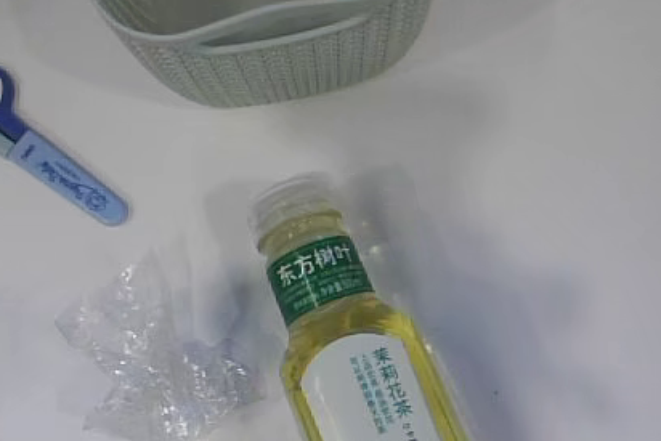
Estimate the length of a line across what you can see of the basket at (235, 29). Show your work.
True size ~ 13.5 cm
Opposite edges: (114, 30), (419, 30)
Size in the image = 419 - 114 = 305 px
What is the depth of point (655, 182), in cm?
37.1
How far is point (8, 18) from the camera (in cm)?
42.2
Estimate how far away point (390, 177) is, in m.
0.38
